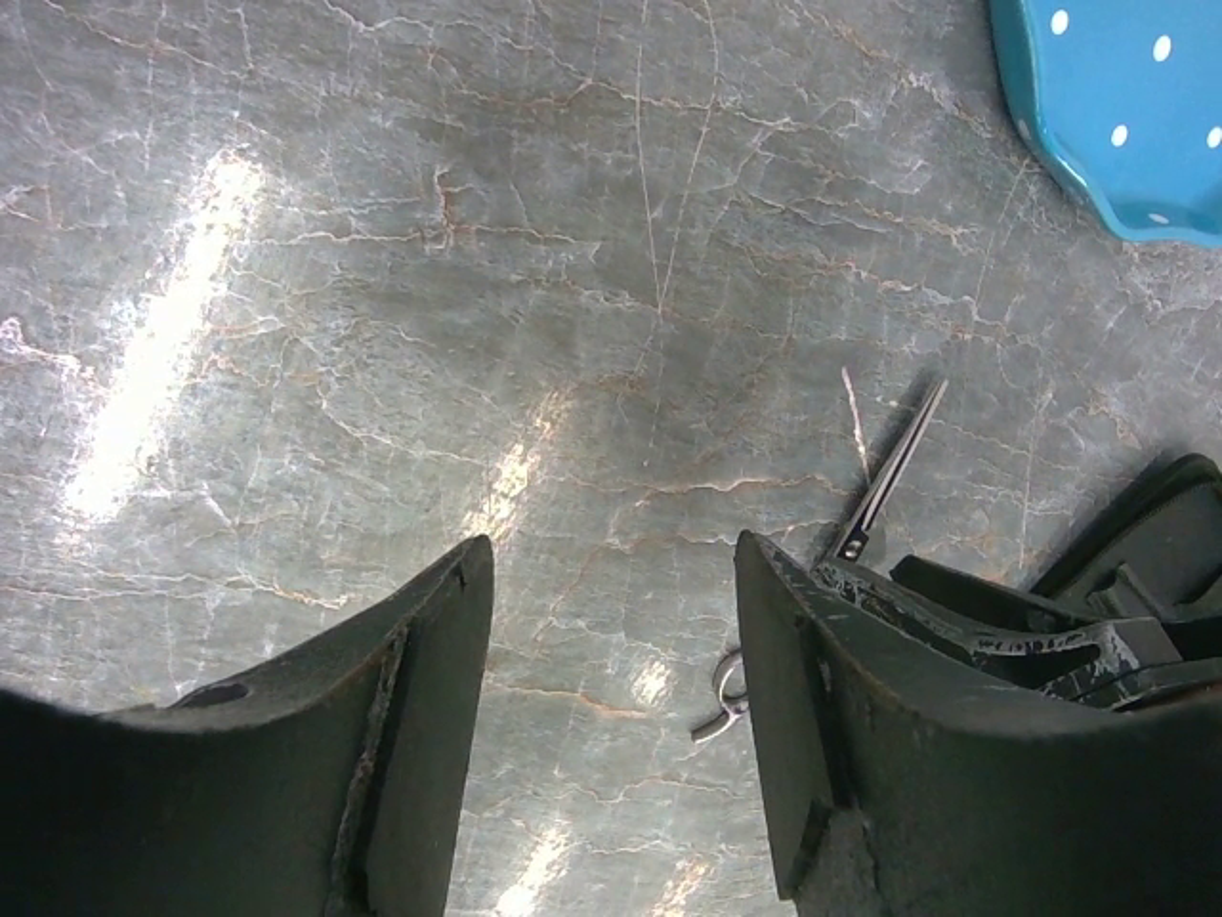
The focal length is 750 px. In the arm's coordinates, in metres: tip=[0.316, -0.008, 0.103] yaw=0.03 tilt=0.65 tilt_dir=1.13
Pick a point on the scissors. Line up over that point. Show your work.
Scissors: at (896, 459)
Going straight down, the gripper lands at: (518, 435)
Offset right in the image: about 0.146 m
Offset up in the image: about -0.024 m
Image right, in the arm's axes = (cos(yaw), sin(yaw)) = (cos(0.03), sin(0.03)) = (1.000, 0.030)
Image up, in the arm's axes = (-sin(yaw), cos(yaw)) = (-0.030, 1.000)
Move = offset right * image right + offset up * image up = 0.146 * (1.000, 0.030) + (-0.024) * (-0.030, 1.000) = (0.147, -0.020) m
Target = tip + move = (0.316, -0.008) + (0.147, -0.020) = (0.463, -0.028) m
Length of the move = sqrt(0.147^2 + (-0.020)^2) = 0.148 m
Already lined up (within 0.02 m)? 0.148 >= 0.02, so no
